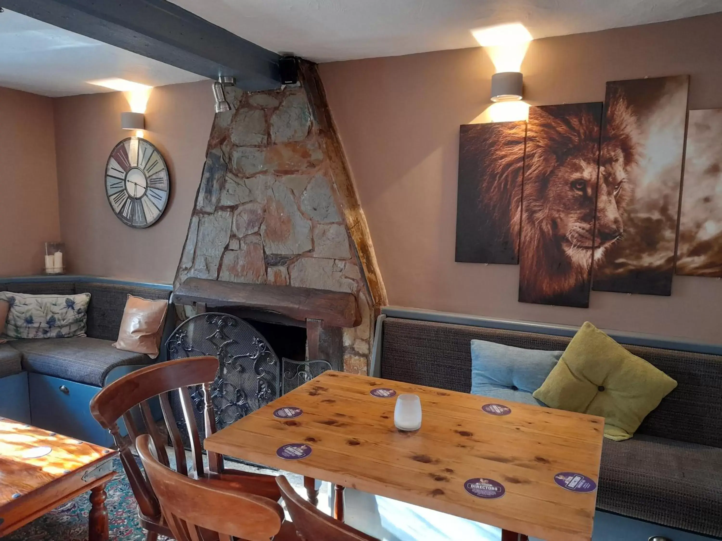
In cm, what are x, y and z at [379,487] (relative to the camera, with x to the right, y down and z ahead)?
(5, 54, 126)

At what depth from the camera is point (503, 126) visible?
2.64 metres

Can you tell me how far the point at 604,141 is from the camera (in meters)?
2.44

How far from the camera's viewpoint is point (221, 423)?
10.6 feet

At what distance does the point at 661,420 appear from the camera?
2.31 meters

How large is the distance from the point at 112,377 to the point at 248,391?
0.87 m

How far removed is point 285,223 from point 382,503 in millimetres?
1696

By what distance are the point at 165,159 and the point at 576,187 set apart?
2774mm

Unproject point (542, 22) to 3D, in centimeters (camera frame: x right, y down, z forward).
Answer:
(83, -113, 230)

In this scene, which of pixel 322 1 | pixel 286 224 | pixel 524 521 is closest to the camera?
pixel 524 521

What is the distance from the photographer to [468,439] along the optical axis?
153cm

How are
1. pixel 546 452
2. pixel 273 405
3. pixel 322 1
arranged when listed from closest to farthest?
pixel 546 452, pixel 273 405, pixel 322 1

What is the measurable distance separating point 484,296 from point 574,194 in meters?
0.70

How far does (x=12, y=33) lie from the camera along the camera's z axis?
256cm

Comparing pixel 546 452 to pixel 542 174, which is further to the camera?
pixel 542 174

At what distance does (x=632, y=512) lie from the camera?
189 centimetres

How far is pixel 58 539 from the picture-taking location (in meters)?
2.30

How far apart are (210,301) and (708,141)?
2.86m

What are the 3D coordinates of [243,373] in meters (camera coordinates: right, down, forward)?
(-0.72, 0.64, 3.12)

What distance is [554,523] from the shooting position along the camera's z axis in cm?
111

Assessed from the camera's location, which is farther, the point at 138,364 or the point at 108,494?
the point at 138,364

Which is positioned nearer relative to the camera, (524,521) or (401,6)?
(524,521)

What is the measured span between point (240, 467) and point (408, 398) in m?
1.87
